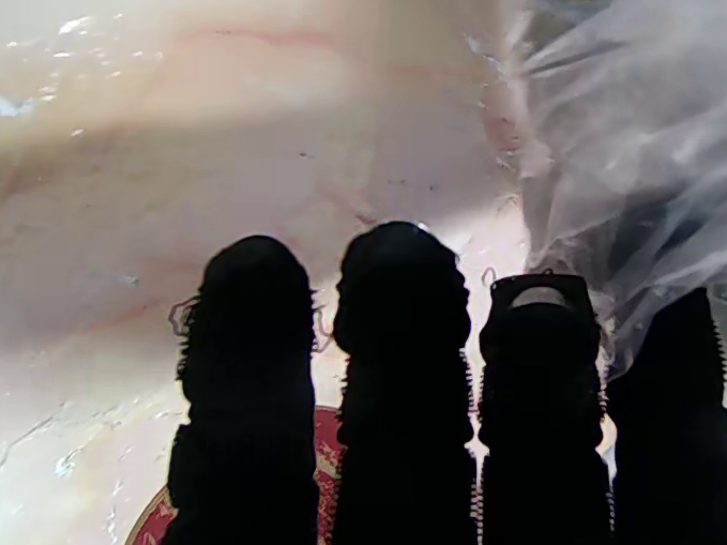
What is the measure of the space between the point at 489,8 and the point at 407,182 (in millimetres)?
72

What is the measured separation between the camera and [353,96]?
197 millimetres

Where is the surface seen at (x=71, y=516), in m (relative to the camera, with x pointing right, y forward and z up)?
(-0.089, 0.208, -0.076)

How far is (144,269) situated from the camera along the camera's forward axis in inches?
7.23

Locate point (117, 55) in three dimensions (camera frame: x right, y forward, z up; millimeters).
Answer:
(-57, 153, 52)

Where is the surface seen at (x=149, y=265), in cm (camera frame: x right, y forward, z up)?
(-5.9, 18.4, 0.2)

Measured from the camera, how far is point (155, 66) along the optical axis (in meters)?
0.159

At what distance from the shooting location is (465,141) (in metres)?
0.240

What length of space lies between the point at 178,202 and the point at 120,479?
9.7 cm

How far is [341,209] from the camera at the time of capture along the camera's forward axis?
21.7 cm

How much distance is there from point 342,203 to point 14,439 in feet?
0.381

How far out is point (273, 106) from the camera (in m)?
0.182

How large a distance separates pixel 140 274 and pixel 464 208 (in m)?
0.134

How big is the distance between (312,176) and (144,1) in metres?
0.070

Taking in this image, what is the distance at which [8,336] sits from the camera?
171 mm

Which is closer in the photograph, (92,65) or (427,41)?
(92,65)

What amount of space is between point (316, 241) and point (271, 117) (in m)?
0.050

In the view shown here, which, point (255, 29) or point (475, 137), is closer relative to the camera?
point (255, 29)

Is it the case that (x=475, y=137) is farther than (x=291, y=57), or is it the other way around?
(x=475, y=137)

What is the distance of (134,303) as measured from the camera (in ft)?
0.614

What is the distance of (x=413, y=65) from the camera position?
0.205 m
